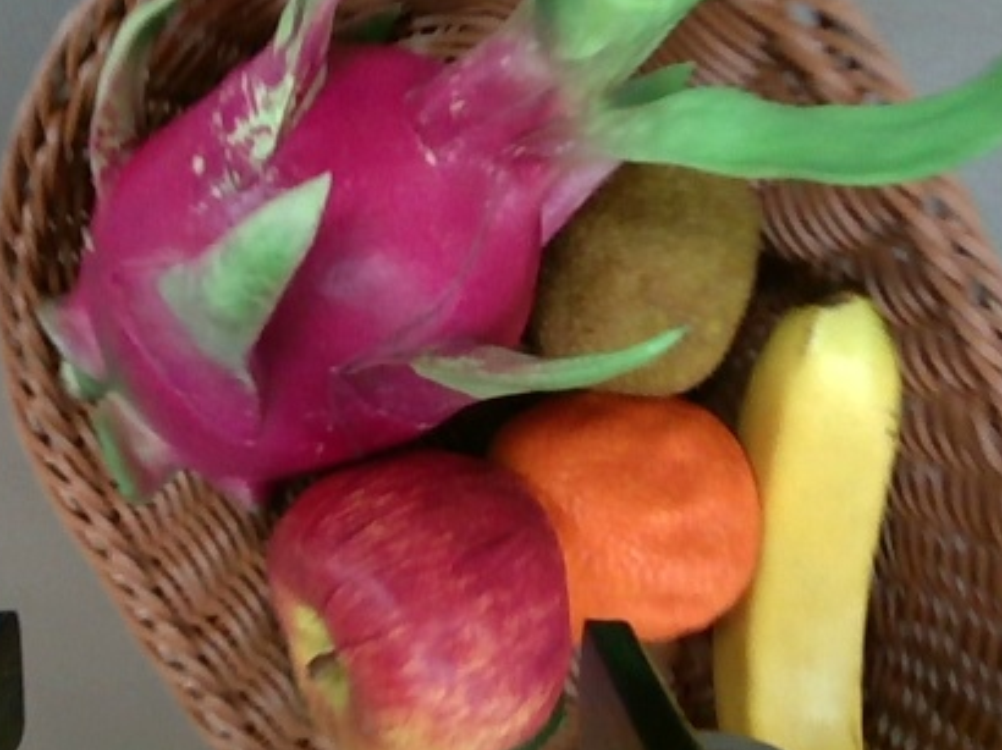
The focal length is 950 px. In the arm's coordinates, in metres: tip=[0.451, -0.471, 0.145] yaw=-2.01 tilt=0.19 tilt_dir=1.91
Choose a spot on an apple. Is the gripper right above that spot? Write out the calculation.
Apple: pixel (416, 572)
Going straight down, the gripper lands at: (336, 575)
Error right in the picture ≈ 0.018 m
Error up in the picture ≈ 0.003 m
Picture right, in the arm's axes = (cos(yaw), sin(yaw)) = (cos(-2.01), sin(-2.01)) = (-0.425, -0.905)
Picture up, in the arm's axes = (-sin(yaw), cos(yaw)) = (0.905, -0.425)
Move = error right × picture right + error up × picture up = 0.018 × (-0.425, -0.905) + 0.003 × (0.905, -0.425) = (-0.005, -0.018) m
New position = tip + move = (0.451, -0.471) + (-0.005, -0.018) = (0.446, -0.489) m
Length of the move = √((-0.005)² + (-0.018)²) = 0.019 m
Lined up (within 0.02 m)? 0.019 < 0.02, so yes
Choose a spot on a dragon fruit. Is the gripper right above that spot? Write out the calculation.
Dragon fruit: pixel (301, 291)
Going straight down, the gripper lands at: (336, 575)
Error right in the picture ≈ -0.004 m
Error up in the picture ≈ 0.062 m
Picture right, in the arm's axes = (cos(yaw), sin(yaw)) = (cos(-2.01), sin(-2.01)) = (-0.425, -0.905)
Picture up, in the arm's axes = (-sin(yaw), cos(yaw)) = (0.905, -0.425)
Move = error right × picture right + error up × picture up = -0.004 × (-0.425, -0.905) + 0.062 × (0.905, -0.425) = (0.058, -0.023) m
New position = tip + move = (0.451, -0.471) + (0.058, -0.023) = (0.509, -0.494) m
Length of the move = √(0.058² + (-0.023)²) = 0.062 m
Lined up (within 0.02 m)? 0.062 ≥ 0.02, so no
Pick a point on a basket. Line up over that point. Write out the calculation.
Basket: pixel (998, 611)
Going straight down, the gripper lands at: (336, 575)
Error right in the picture ≈ 0.167 m
Error up in the picture ≈ -0.039 m
Picture right, in the arm's axes = (cos(yaw), sin(yaw)) = (cos(-2.01), sin(-2.01)) = (-0.425, -0.905)
Picture up, in the arm's axes = (-sin(yaw), cos(yaw)) = (0.905, -0.425)
Move = error right × picture right + error up × picture up = 0.167 × (-0.425, -0.905) + (-0.039) × (0.905, -0.425) = (-0.106, -0.135) m
New position = tip + move = (0.451, -0.471) + (-0.106, -0.135) = (0.345, -0.606) m
Length of the move = √((-0.106)² + (-0.135)²) = 0.172 m
Already lined up (within 0.02 m)? 0.172 ≥ 0.02, so no
